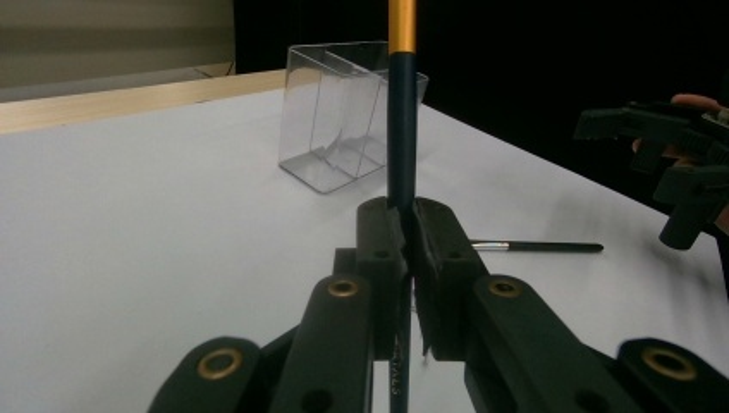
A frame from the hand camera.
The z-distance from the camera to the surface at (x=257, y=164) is 0.320 m.
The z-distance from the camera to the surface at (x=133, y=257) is 0.215 m.
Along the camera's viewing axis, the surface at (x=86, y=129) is 0.305 m out.
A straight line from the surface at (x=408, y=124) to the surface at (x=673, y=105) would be 0.327 m long.
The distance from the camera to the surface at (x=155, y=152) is 0.302 m.
